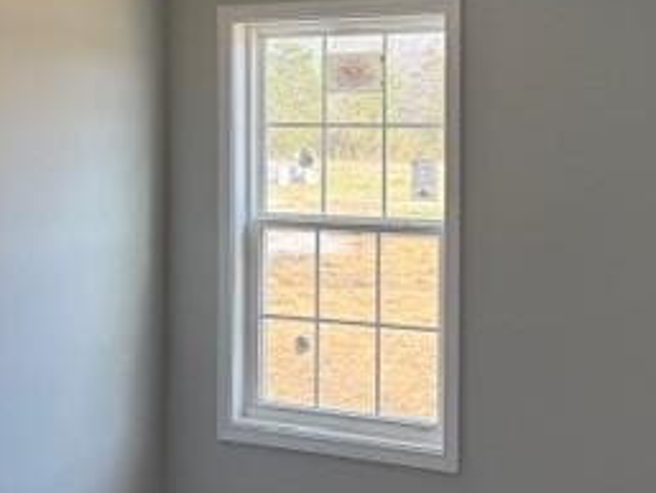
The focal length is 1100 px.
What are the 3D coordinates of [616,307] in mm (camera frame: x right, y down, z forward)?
(915, 196, 3435)

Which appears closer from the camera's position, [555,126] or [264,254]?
[555,126]

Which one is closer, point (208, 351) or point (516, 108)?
point (516, 108)

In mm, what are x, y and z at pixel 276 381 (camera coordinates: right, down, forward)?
(-184, 511, 4299)

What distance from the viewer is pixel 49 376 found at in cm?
399

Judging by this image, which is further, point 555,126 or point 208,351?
point 208,351

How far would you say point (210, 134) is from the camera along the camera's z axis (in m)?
4.28

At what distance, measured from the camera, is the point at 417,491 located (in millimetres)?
3879

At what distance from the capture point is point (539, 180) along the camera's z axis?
355 cm

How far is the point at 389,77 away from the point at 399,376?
1.08 meters

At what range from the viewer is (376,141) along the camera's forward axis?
4007 mm

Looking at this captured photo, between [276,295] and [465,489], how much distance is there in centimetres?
105

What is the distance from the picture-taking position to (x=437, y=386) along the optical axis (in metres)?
3.89

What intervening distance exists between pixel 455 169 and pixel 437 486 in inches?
42.9

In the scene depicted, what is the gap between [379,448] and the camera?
12.9 feet

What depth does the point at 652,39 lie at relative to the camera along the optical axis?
3.32 m

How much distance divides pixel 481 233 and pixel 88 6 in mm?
1632

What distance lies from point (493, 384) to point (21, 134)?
1785 mm

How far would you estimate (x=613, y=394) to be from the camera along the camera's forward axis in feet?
11.3

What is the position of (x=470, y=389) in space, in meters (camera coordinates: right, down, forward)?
(0.49, 0.48, 3.73)

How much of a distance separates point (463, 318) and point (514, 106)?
0.74 meters
